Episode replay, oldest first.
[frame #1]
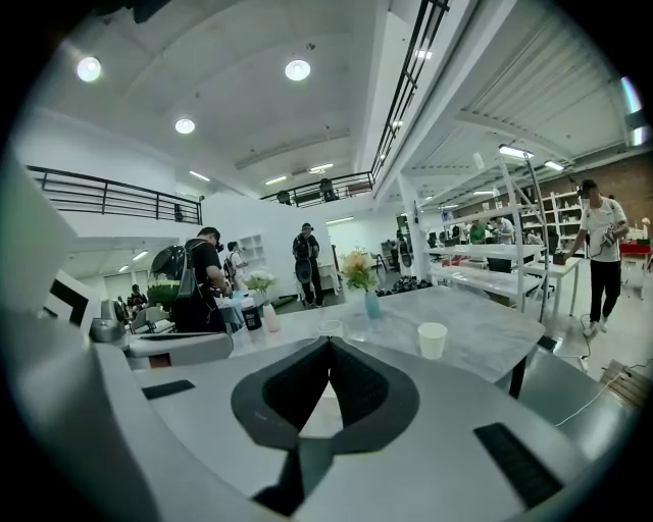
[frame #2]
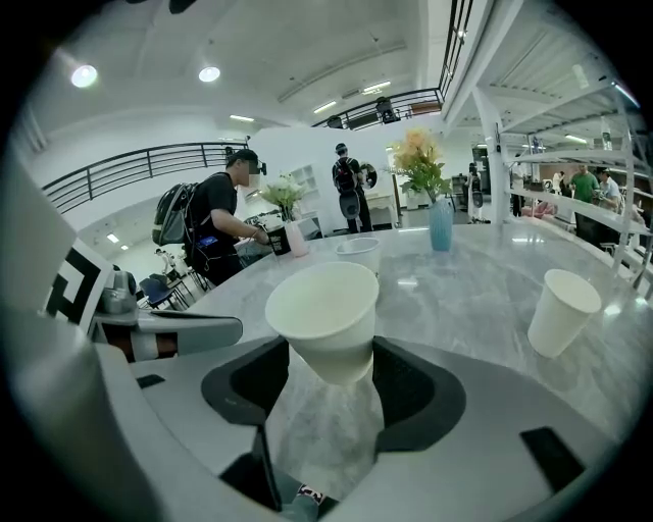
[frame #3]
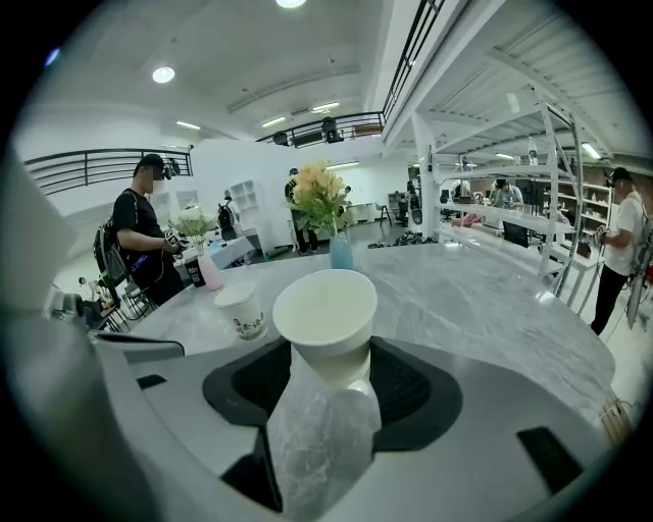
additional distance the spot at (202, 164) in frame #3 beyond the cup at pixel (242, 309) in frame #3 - 266 centimetres
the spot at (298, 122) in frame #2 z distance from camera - 432 centimetres
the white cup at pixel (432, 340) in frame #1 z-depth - 30 centimetres
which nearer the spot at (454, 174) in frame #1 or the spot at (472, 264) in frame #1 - The spot at (472, 264) in frame #1
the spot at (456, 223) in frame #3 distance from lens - 242 centimetres
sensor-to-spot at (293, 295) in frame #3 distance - 10 centimetres
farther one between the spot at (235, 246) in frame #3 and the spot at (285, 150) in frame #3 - The spot at (285, 150) in frame #3
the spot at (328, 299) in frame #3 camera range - 9 centimetres
